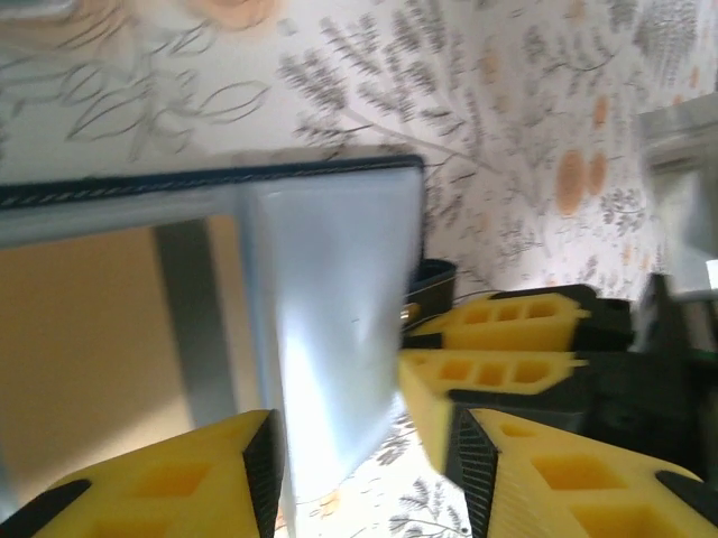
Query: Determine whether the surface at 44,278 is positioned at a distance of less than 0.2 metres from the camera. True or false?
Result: true
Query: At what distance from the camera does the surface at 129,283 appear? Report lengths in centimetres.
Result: approximately 9.7 centimetres
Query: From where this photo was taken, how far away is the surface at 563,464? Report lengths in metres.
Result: approximately 0.070 metres
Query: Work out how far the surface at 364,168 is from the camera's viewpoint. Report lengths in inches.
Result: approximately 5.7 inches
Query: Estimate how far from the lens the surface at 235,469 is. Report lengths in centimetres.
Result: approximately 6.7 centimetres
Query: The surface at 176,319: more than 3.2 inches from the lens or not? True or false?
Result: true
